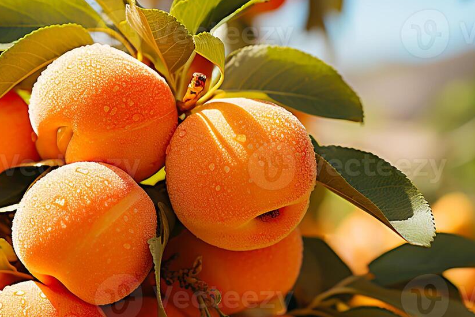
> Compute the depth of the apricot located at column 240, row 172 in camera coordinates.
29.7cm
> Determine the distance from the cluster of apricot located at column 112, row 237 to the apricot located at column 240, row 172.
4.5cm
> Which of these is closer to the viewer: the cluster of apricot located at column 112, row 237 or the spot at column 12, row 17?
The cluster of apricot located at column 112, row 237
